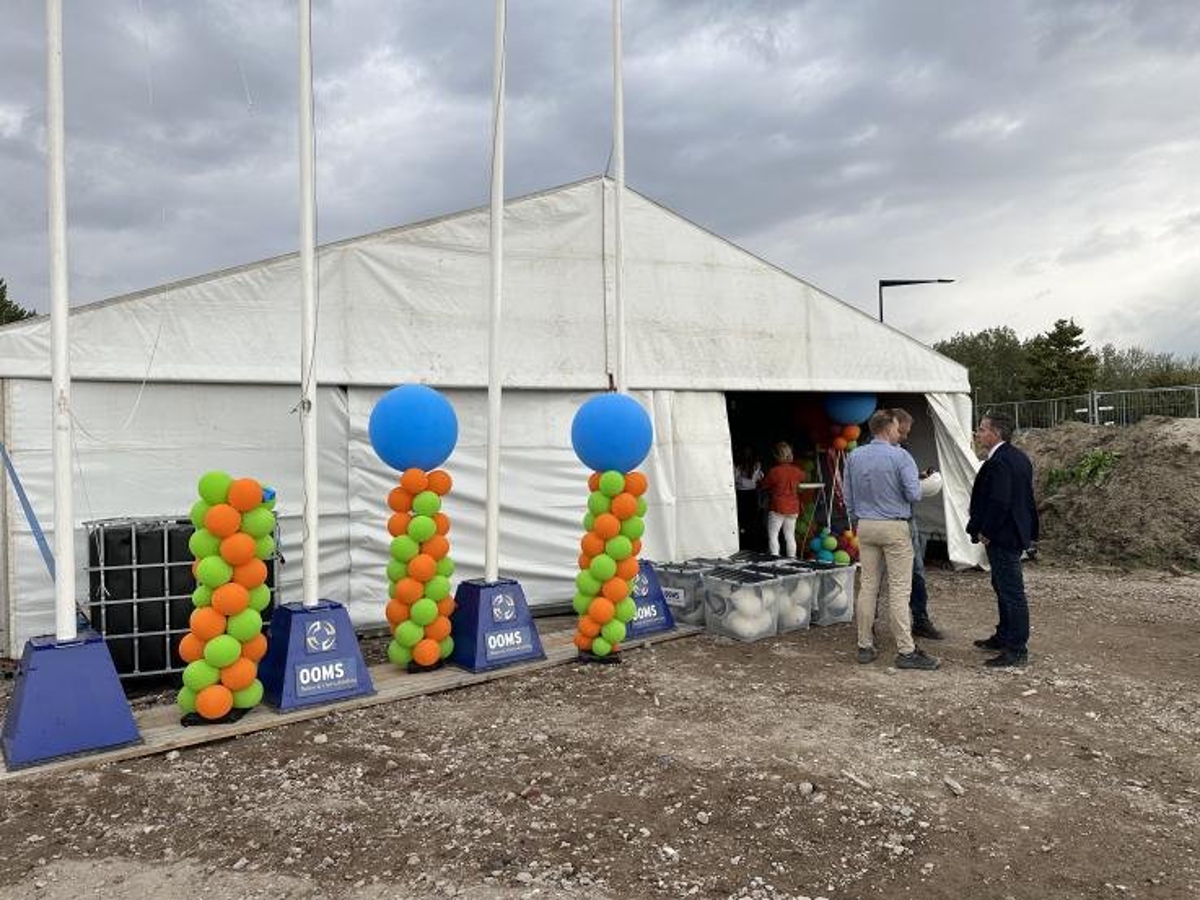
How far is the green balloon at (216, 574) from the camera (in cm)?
447.7
